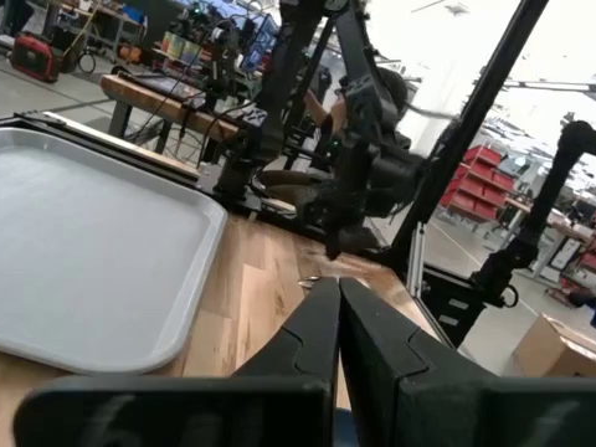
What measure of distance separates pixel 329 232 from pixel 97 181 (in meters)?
0.368

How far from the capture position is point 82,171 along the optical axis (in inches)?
24.84

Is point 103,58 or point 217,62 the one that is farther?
point 103,58

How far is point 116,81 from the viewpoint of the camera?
5.188 ft

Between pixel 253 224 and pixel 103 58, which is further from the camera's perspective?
pixel 103 58

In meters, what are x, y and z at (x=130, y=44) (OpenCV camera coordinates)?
(-1.926, -2.071, 4.654)

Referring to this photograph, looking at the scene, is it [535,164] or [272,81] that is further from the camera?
[535,164]

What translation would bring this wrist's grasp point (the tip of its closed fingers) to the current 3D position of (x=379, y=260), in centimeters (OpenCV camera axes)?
(15.4, 5.5, 70.7)

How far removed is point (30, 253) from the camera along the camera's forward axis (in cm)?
39.6

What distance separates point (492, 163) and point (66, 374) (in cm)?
516.3

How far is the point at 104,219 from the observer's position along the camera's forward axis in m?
0.524

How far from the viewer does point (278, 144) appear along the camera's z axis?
0.728 m

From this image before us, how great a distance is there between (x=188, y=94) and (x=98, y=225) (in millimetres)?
1509

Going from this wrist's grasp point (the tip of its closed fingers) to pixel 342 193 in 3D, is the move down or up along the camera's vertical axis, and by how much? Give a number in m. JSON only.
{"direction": "up", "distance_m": 0.065}

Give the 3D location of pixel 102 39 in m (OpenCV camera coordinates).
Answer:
(-2.275, -2.147, 4.694)

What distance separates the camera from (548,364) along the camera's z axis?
2402 millimetres

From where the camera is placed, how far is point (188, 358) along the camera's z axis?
14.03 inches

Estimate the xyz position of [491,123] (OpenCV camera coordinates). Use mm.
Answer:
(2262, -1170, 4655)

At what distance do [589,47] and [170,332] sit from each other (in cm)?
497.2

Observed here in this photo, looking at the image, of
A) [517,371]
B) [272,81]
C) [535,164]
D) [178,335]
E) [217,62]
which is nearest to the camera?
[178,335]

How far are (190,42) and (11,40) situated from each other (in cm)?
375.0

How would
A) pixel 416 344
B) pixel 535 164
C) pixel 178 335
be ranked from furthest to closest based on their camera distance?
pixel 535 164
pixel 178 335
pixel 416 344

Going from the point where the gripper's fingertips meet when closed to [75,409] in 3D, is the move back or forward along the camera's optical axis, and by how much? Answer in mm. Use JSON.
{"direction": "back", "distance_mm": 74}

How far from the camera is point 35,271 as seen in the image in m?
0.376

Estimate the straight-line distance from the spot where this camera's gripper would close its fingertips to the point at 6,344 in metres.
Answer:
0.271

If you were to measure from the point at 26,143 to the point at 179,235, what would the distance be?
0.950 feet

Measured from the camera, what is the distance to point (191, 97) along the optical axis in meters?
1.800
